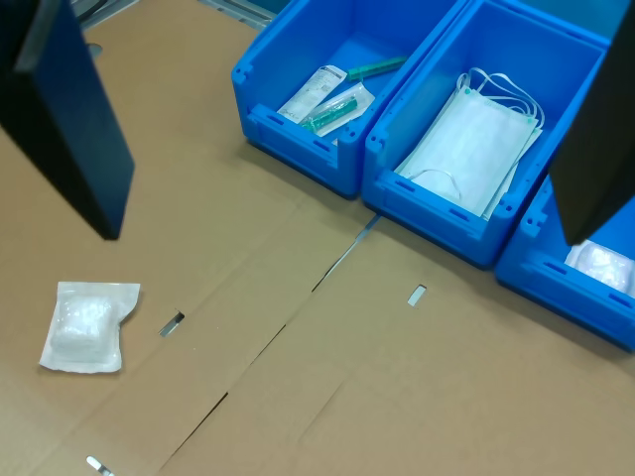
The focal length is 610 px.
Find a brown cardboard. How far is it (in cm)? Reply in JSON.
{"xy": [230, 235], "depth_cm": 61.7}
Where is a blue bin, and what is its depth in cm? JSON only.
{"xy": [342, 34], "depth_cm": 75.7}
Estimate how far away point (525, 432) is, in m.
0.516
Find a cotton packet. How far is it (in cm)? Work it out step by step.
Position in the image: (91, 309)
Edges: (78, 372), (100, 282)
Apparent size = sqrt((100 - 78)**2 + (372 - 282)**2) = 93 px
Physical size ~ 8.0 cm
Depth = focal length * physical size / apparent size = 610 * 8.0 / 93 = 52.5 cm
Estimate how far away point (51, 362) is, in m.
0.514
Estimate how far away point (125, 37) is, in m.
0.804
